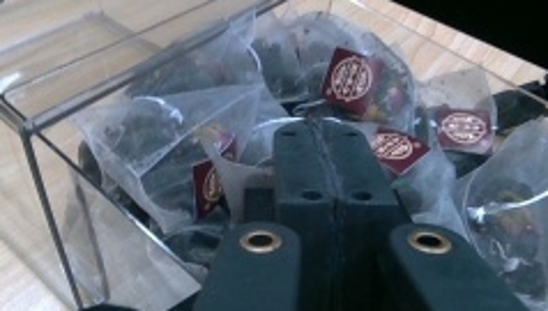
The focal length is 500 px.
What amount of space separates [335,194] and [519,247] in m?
0.088

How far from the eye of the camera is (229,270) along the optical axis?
0.219ft

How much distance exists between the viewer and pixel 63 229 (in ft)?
0.529

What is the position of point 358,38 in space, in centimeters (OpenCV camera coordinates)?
(3.1, -4.4, 18.4)

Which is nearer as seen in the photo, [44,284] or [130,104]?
[130,104]

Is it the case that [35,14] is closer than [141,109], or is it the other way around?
[141,109]

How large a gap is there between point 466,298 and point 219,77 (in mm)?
121

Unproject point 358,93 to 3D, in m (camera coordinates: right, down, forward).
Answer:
(0.030, -0.023, 0.181)

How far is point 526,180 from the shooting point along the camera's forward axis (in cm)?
15.3

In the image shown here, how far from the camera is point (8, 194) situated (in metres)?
0.174

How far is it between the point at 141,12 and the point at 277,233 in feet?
0.957

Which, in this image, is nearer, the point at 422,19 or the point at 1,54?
the point at 1,54

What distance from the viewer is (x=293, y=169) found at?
0.304 feet

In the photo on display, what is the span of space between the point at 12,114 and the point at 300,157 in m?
0.085

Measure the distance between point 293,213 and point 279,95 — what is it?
0.118 metres

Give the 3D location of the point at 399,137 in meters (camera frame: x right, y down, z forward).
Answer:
(0.040, -0.006, 0.161)

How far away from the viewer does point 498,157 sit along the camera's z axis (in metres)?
0.161

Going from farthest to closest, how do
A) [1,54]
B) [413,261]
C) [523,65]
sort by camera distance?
[523,65], [1,54], [413,261]

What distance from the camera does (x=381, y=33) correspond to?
211 millimetres

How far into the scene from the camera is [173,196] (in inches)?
5.39

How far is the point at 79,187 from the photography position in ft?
0.451

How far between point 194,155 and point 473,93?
120mm

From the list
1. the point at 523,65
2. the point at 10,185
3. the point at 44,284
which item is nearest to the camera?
the point at 10,185
